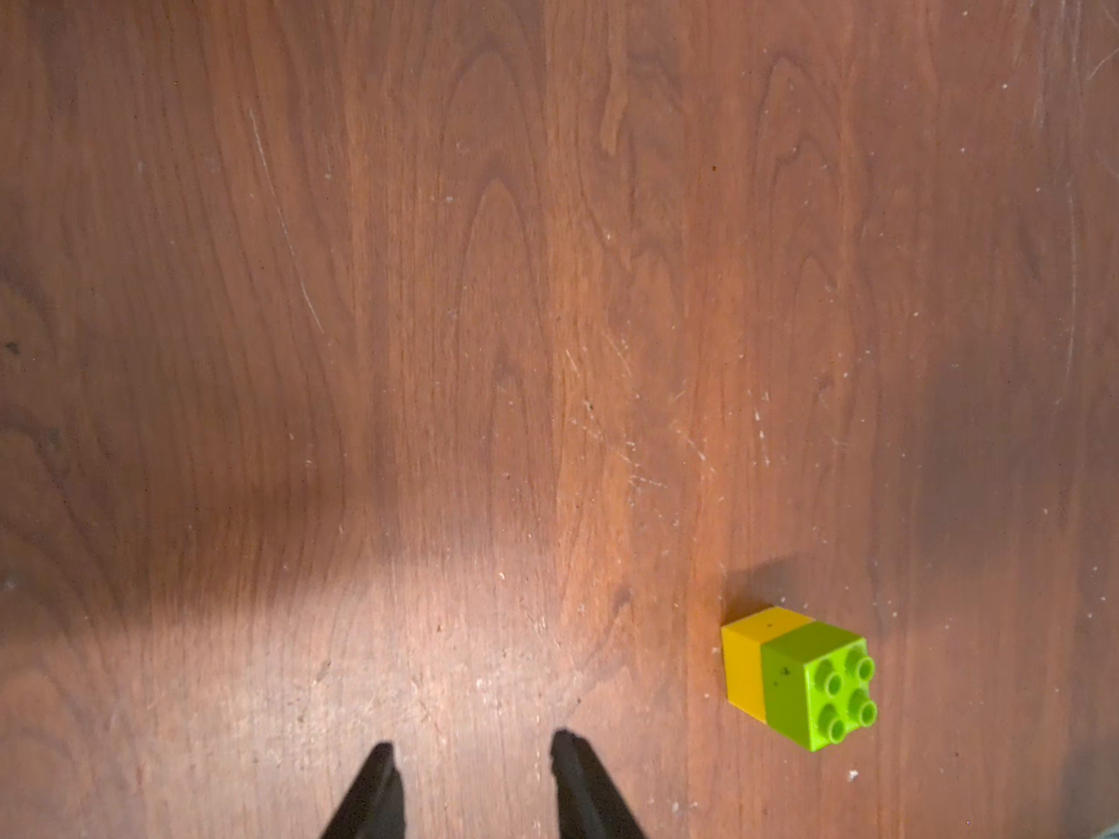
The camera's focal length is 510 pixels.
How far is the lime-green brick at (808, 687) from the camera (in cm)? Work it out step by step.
Real span: about 3.8 cm
Endpoints: (764, 691), (868, 682)
Span in pixels = sqrt((868 - 764)^2 + (691 - 682)^2) = 104 px
Depth = focal length * real span / span in pixels = 510 * 3.8 / 104 = 18.6 cm
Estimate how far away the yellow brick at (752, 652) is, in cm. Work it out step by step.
Real span: about 4.0 cm
Endpoints: (730, 702), (774, 607)
Span in pixels = sqrt((774 - 730)^2 + (702 - 607)^2) = 105 px
Depth = focal length * real span / span in pixels = 510 * 4.0 / 105 = 19.4 cm
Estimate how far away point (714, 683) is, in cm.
20.9
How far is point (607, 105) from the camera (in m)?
0.178
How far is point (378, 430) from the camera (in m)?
0.157
